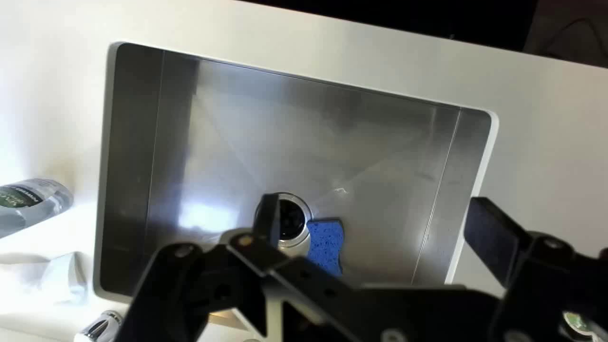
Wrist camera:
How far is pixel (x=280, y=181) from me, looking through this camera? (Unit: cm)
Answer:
69.9 centimeters
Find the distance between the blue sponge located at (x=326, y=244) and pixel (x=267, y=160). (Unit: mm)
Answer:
205 millimeters
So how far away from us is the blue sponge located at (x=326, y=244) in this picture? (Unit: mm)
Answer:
697 millimeters
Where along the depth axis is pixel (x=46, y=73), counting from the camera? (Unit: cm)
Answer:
51.3 centimeters
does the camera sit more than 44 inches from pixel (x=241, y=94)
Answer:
nope
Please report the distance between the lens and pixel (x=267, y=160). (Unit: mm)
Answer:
692 millimeters
